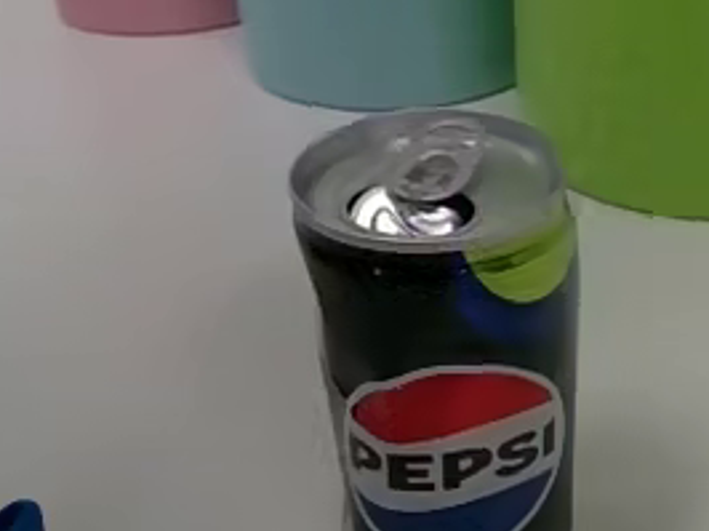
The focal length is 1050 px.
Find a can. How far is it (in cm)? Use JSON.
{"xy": [446, 284], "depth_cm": 17.5}
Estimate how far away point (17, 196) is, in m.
0.414
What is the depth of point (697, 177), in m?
0.361
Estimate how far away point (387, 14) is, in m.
0.440
